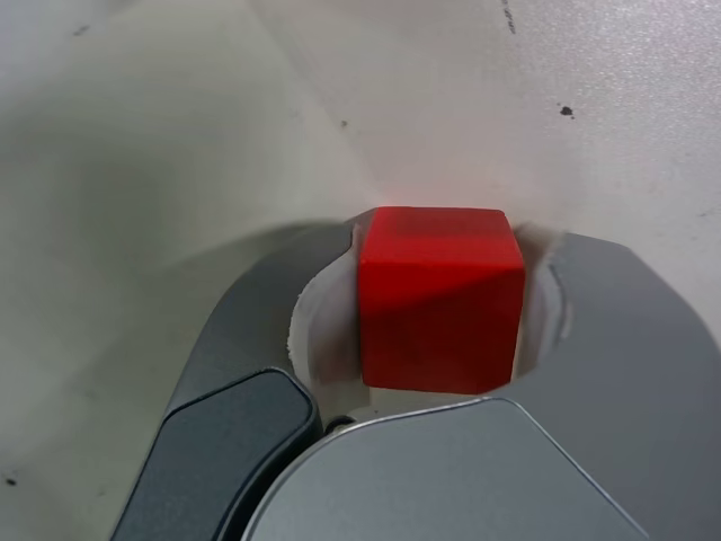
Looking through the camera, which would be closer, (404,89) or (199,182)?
(404,89)

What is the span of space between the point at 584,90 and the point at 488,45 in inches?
1.12

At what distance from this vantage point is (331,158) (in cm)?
13.6

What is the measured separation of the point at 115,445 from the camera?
223 mm

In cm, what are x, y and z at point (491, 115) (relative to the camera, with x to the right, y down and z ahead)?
(3.8, -4.4, 12.3)

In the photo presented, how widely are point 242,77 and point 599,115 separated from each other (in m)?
0.10

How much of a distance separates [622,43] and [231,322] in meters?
0.12

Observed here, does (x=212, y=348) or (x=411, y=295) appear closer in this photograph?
(x=212, y=348)

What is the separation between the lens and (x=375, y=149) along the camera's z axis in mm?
133

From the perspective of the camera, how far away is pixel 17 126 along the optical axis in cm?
14.9

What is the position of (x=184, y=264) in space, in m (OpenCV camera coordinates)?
(-0.065, -0.003, 0.164)

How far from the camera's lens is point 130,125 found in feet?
0.47

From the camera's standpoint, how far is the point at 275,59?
0.13 m

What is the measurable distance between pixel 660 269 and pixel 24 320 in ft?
0.81

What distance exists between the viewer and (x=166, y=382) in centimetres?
19.5

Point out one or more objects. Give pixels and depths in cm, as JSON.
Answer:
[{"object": "small solid red cube", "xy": [441, 300], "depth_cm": 10.5}]

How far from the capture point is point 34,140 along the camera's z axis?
15.0 centimetres

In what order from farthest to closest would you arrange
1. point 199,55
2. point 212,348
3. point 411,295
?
point 199,55
point 411,295
point 212,348
